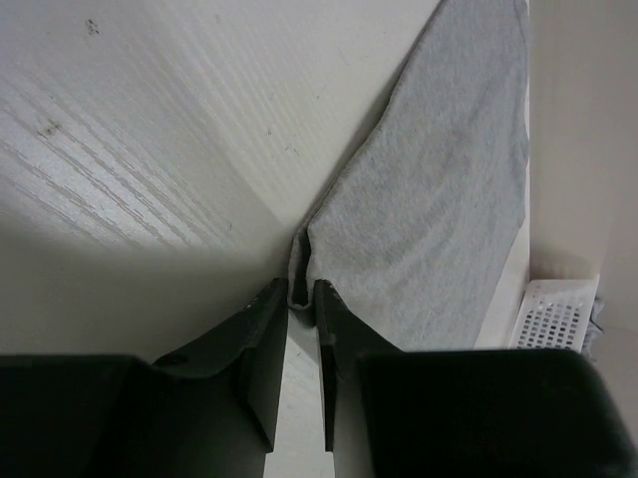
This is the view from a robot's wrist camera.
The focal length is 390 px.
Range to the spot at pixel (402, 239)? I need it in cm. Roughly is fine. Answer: Approximately 23 centimeters.
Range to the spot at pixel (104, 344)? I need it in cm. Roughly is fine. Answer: Approximately 10 centimeters.
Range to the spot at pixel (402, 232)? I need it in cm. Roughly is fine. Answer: Approximately 23 centimeters.
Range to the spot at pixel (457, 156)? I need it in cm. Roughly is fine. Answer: Approximately 28 centimeters.
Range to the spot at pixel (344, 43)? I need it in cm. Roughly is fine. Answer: Approximately 15 centimeters.
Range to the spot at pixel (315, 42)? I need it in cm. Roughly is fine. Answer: Approximately 14 centimeters.
